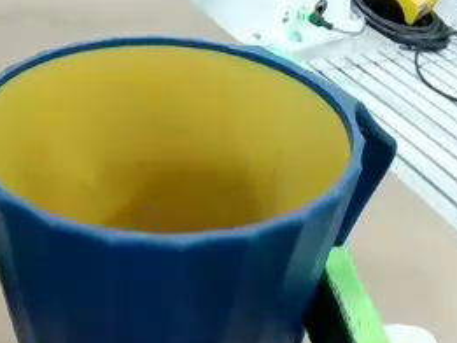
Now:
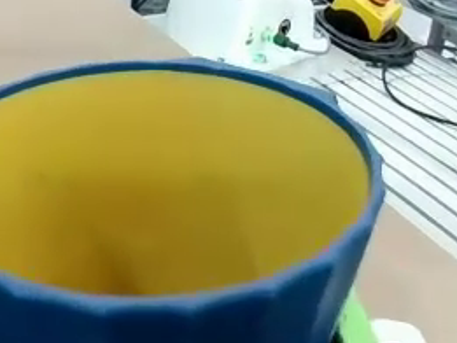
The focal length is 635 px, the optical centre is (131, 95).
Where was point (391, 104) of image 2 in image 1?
[422, 87]
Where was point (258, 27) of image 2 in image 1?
[294, 6]
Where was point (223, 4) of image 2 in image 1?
out of view
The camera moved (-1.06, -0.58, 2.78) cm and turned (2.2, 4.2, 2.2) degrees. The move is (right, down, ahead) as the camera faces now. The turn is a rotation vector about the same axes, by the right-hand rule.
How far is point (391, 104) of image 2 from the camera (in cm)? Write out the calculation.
In image 1: (422, 87)
Lens distortion: too large to triangulate
Depth ≈ 70.4 cm
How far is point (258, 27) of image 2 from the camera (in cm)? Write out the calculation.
In image 1: (294, 6)
Lens distortion: too large to triangulate
Depth ≈ 72.0 cm
